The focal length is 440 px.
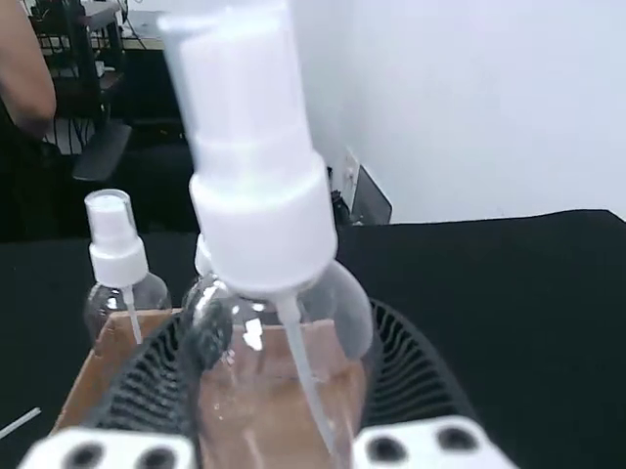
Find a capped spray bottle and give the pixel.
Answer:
[249,391]

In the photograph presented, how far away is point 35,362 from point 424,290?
0.318 m

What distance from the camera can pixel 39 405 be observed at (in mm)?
292

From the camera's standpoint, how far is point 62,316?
1.170 feet

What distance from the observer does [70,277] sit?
0.396m

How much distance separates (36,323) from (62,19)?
2.601 feet

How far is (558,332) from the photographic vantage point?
0.372 meters

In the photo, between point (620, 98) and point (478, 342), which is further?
point (620, 98)

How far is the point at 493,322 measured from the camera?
1.241 feet

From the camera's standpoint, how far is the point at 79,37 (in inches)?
36.33

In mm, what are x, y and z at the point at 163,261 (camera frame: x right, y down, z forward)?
(-133, 29, 415)

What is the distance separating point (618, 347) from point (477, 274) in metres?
0.123

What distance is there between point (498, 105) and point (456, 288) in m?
0.440

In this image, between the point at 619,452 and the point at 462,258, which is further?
the point at 462,258

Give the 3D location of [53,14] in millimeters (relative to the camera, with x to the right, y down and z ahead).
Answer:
(-508, -434, 891)

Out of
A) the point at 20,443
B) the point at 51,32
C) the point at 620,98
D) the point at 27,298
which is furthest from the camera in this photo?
the point at 51,32

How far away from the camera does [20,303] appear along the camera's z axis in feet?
1.201

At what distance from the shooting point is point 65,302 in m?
0.369
